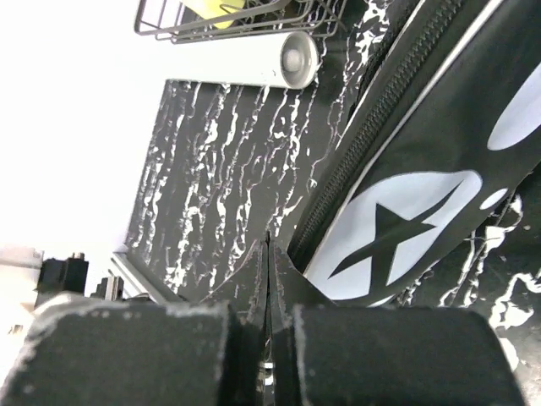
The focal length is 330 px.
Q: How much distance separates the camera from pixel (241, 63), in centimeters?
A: 44.1 cm
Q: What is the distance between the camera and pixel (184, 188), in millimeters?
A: 609 mm
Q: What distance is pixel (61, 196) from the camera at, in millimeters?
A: 683 mm
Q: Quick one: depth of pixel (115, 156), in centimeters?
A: 73.2 cm
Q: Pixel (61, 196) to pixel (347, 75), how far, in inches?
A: 24.4 in
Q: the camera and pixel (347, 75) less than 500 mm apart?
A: Yes
